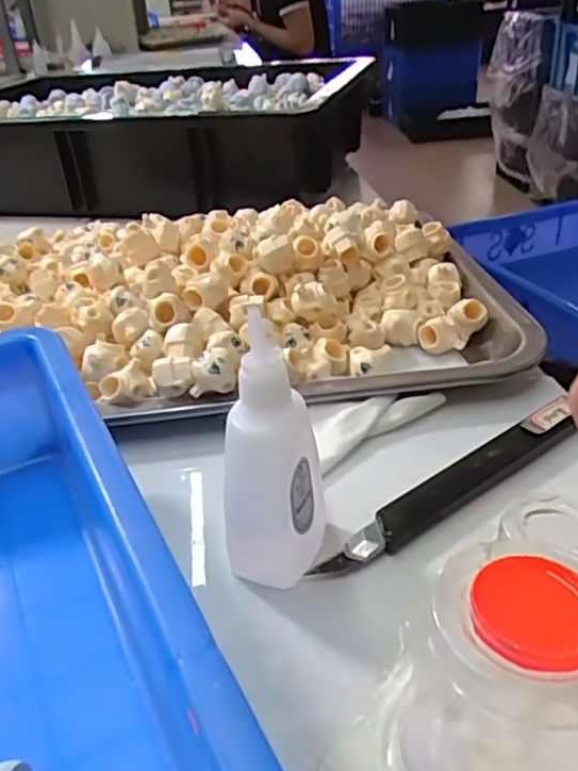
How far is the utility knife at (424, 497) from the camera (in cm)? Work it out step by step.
Opposite edges: (316, 575), (567, 410)
True size across the line of sight ≈ 11.9 cm
Size in the image = √((567 - 316)² + (575 - 410)²) = 300 px
Focal length ≈ 650 px
Distance = focal length × true size / size in the image = 650 × 11.9 / 300 = 25.8 cm
